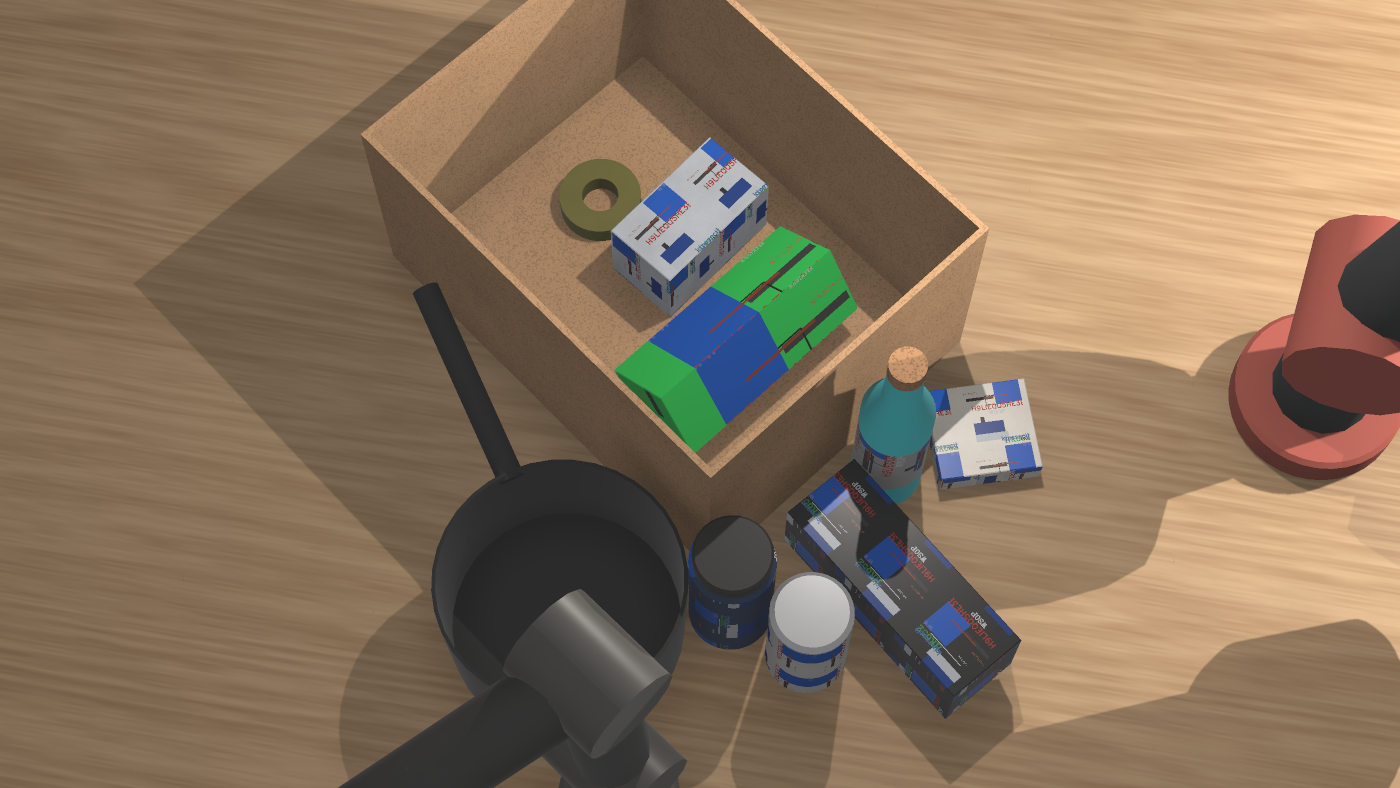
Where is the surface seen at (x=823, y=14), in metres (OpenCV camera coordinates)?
(0.113, -0.348, 2.159)

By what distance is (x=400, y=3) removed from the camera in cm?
216.3

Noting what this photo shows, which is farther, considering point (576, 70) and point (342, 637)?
point (576, 70)

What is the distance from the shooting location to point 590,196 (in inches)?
82.05

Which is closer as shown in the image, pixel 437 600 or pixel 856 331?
pixel 437 600

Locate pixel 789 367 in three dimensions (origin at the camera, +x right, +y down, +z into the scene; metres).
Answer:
(0.075, -0.022, 1.978)

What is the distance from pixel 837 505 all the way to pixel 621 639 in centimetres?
45.8

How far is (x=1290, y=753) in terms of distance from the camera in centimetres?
189.7

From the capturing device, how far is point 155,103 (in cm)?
212.2

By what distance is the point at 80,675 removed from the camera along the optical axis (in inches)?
75.57

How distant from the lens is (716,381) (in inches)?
76.24

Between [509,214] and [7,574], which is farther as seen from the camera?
[509,214]

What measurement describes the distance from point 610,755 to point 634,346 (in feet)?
1.686

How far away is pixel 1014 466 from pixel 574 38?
0.520m

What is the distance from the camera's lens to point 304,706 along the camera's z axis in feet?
6.266

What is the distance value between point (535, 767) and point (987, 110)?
717 millimetres

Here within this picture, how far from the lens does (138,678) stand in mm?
1919

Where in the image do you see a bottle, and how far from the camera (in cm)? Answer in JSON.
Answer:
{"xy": [896, 425], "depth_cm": 183.2}
